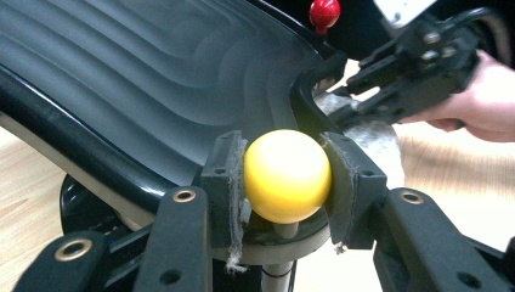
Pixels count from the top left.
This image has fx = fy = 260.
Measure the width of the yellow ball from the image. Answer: 2.9cm
